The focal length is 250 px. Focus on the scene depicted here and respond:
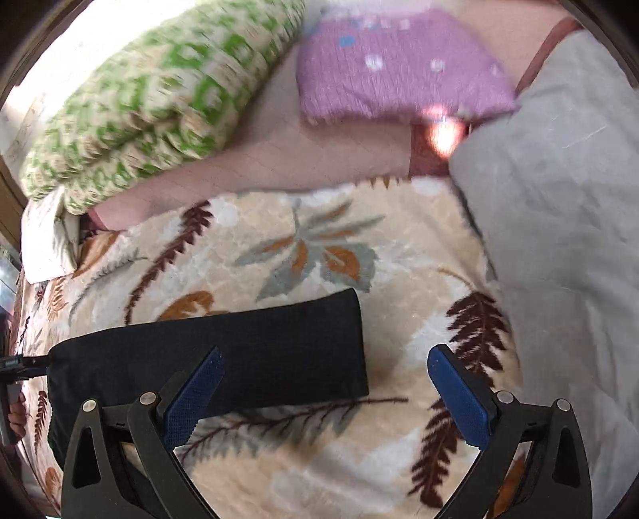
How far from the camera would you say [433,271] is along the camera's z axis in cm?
22.9

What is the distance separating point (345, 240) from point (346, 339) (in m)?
0.124

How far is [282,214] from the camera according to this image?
0.304m

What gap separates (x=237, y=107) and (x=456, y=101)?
230 millimetres

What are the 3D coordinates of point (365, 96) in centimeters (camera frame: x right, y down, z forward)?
(4.3, -19.1, 21.1)

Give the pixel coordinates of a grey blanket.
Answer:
(559, 200)

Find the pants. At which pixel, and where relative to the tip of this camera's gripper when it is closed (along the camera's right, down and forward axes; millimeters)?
(239, 359), offset (-75, 37, 63)

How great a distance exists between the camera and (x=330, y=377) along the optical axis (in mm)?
176

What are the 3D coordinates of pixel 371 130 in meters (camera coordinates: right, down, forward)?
(0.057, -0.180, 0.265)

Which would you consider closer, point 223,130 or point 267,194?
point 223,130

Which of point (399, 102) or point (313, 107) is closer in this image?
point (399, 102)

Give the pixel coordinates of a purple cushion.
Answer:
[399,68]

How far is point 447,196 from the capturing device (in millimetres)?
271

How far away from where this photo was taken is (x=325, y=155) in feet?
0.962

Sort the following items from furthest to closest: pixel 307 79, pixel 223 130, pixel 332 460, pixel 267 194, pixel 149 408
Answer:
pixel 267 194, pixel 307 79, pixel 223 130, pixel 332 460, pixel 149 408

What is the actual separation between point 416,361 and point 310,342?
3.58 inches

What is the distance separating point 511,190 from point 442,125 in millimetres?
151

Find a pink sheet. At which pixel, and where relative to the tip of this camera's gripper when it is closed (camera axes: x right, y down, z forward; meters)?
(299, 160), offset (-0.035, -0.187, 0.170)

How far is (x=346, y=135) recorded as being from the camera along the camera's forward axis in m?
0.273

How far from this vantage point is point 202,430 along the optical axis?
7.00 inches

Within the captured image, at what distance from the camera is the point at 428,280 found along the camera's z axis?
0.739 feet
